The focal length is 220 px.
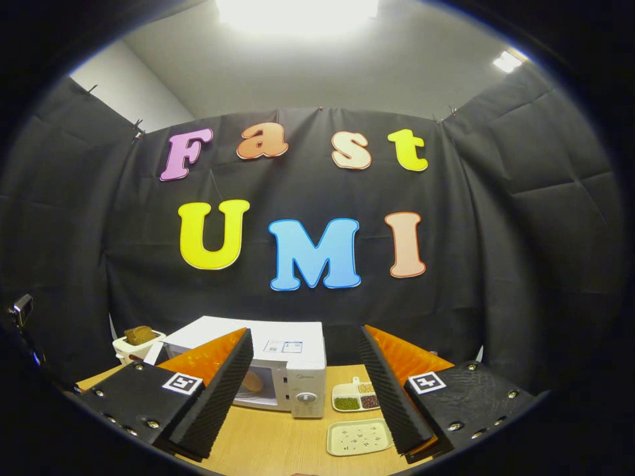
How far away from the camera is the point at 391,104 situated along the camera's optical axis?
1739mm

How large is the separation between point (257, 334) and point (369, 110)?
1277 millimetres

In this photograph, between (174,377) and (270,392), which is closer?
(174,377)

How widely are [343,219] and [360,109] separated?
747 mm

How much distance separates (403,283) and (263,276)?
573 millimetres

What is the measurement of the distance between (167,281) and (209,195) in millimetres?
463

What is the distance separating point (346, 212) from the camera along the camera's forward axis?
85.3 centimetres

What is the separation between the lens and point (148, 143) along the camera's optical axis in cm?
76.5

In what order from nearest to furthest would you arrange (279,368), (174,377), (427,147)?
(174,377) < (279,368) < (427,147)

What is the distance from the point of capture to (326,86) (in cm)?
158.9

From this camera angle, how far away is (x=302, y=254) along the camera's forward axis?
815mm

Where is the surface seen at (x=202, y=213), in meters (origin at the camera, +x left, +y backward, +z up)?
(0.472, -0.776, 0.119)

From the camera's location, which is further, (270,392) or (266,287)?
(266,287)

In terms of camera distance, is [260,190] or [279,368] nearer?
[279,368]

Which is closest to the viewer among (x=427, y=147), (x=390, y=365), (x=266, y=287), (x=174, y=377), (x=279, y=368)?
(x=174, y=377)

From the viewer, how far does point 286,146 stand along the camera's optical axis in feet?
2.829

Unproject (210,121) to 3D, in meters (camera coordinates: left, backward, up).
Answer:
(0.550, -0.841, 0.697)

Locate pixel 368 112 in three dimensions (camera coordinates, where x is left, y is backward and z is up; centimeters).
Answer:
(-28.9, -94.9, 78.2)

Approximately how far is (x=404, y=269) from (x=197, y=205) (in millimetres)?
921

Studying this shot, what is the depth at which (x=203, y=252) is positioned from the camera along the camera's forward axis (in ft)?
2.479

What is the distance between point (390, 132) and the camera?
3.040 ft

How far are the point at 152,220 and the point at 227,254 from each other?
42.2 centimetres

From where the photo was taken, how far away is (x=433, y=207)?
0.863m
